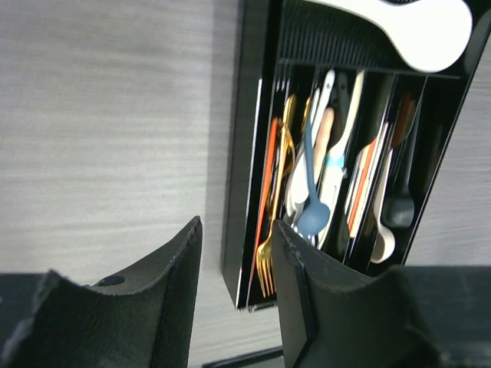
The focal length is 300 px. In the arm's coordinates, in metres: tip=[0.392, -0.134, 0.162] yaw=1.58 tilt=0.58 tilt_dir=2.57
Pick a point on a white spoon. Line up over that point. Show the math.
White spoon: pixel (428, 31)
Where the gripper would land: (186, 146)
Gap right in the picture ≈ 0.215 m
Gap up in the picture ≈ 0.100 m
Picture right, in the arm's axes = (cos(yaw), sin(yaw)) = (cos(1.58), sin(1.58)) = (-0.009, 1.000)
Picture up, in the arm's axes = (-sin(yaw), cos(yaw)) = (-1.000, -0.009)
Move = gap right · picture right + gap up · picture up = 0.215 · (-0.009, 1.000) + 0.100 · (-1.000, -0.009) = (-0.102, 0.214) m
Target = tip + move = (0.392, -0.134) + (-0.102, 0.214) = (0.290, 0.080) m
Length of the move = √((-0.102)² + 0.214²) = 0.237 m
Lined up already (within 0.02 m)? 0.237 ≥ 0.02, so no
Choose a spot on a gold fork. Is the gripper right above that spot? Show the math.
Gold fork: pixel (263, 254)
Where the gripper would land: (186, 146)
Gap right in the picture ≈ 0.069 m
Gap up in the picture ≈ -0.117 m
Picture right, in the arm's axes = (cos(yaw), sin(yaw)) = (cos(1.58), sin(1.58)) = (-0.009, 1.000)
Picture up, in the arm's axes = (-sin(yaw), cos(yaw)) = (-1.000, -0.009)
Move = gap right · picture right + gap up · picture up = 0.069 · (-0.009, 1.000) + (-0.117) · (-1.000, -0.009) = (0.116, 0.070) m
Target = tip + move = (0.392, -0.134) + (0.116, 0.070) = (0.508, -0.064) m
Length of the move = √(0.116² + 0.070²) = 0.135 m
Lined up (within 0.02 m)? 0.135 ≥ 0.02, so no
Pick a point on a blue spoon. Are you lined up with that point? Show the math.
Blue spoon: pixel (314, 218)
Where the gripper would land: (186, 146)
Gap right in the picture ≈ 0.119 m
Gap up in the picture ≈ -0.075 m
Picture right, in the arm's axes = (cos(yaw), sin(yaw)) = (cos(1.58), sin(1.58)) = (-0.009, 1.000)
Picture up, in the arm's axes = (-sin(yaw), cos(yaw)) = (-1.000, -0.009)
Move = gap right · picture right + gap up · picture up = 0.119 · (-0.009, 1.000) + (-0.075) · (-1.000, -0.009) = (0.074, 0.120) m
Target = tip + move = (0.392, -0.134) + (0.074, 0.120) = (0.466, -0.014) m
Length of the move = √(0.074² + 0.120²) = 0.141 m
Lined up (within 0.02 m)? 0.141 ≥ 0.02, so no
